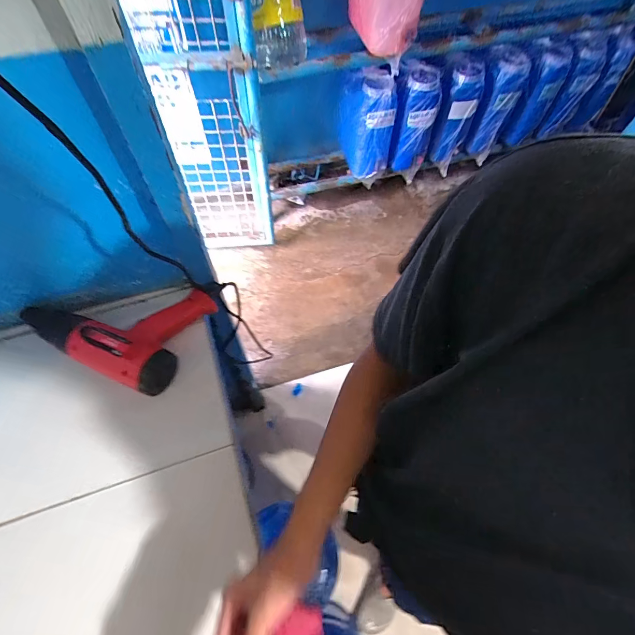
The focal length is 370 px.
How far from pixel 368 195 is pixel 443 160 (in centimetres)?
38.7

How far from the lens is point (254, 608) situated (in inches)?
13.94

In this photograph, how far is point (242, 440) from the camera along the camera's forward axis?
4.234 feet

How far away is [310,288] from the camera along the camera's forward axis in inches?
66.03

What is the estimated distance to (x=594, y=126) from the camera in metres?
0.933

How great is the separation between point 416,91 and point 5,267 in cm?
143.8

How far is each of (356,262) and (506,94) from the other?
2.954 feet

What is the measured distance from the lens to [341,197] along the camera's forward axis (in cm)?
191.9

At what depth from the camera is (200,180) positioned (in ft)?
4.622

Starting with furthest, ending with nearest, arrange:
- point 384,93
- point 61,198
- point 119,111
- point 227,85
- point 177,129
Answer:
point 384,93 > point 177,129 > point 227,85 > point 61,198 > point 119,111

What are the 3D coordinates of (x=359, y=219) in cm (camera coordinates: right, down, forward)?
(21.1, -49.1, 186.2)

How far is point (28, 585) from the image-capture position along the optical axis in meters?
0.471

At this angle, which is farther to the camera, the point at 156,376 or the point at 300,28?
the point at 300,28

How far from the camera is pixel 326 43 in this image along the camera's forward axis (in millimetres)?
1369

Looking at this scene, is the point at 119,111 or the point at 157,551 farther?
the point at 157,551

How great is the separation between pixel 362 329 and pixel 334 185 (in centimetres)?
69.2

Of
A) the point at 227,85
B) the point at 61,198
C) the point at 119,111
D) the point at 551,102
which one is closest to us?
the point at 119,111

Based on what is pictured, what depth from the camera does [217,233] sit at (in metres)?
1.666

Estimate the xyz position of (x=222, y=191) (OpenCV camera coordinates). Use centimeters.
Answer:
(-37.5, -49.6, 147.0)

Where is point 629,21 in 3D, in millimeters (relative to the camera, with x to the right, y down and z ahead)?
(1201, -1141, 1436)

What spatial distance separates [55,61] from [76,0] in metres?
0.074

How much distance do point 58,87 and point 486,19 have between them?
1485 millimetres

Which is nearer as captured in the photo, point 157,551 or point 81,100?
point 81,100
